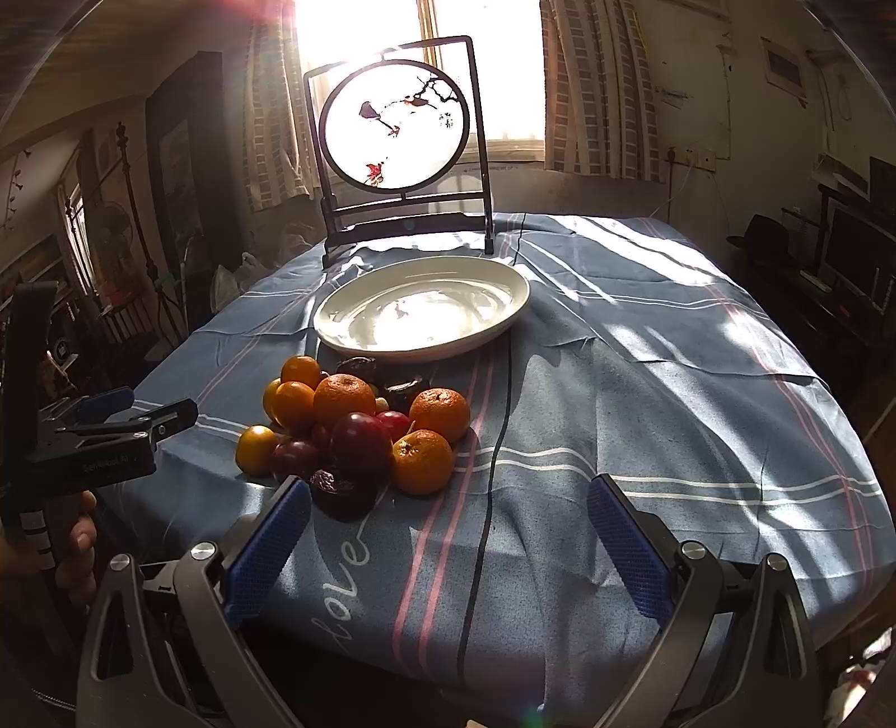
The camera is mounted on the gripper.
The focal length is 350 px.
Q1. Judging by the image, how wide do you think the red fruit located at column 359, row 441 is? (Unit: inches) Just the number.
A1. 1.5

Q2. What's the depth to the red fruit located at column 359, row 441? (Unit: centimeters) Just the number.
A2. 19.9

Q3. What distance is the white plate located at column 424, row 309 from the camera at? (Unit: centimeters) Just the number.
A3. 42.1

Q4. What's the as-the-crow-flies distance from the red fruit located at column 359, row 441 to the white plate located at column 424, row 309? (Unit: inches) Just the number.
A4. 10.1

